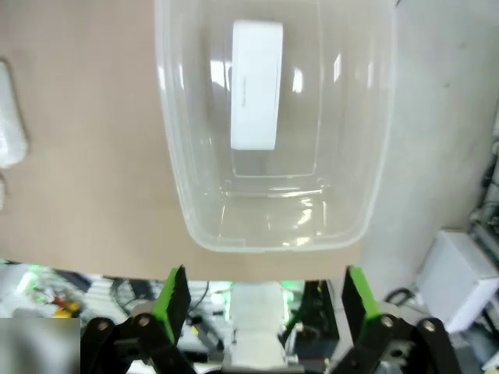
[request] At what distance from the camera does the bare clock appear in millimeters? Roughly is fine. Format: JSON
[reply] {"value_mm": 261}
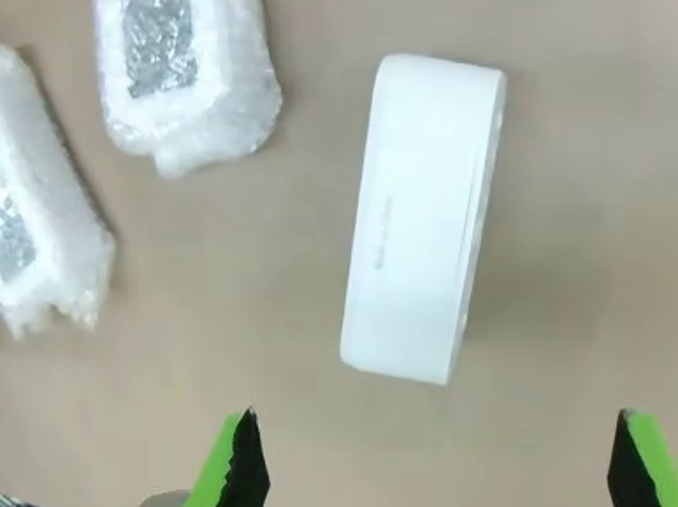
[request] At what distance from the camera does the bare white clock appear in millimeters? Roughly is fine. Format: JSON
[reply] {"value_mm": 243}
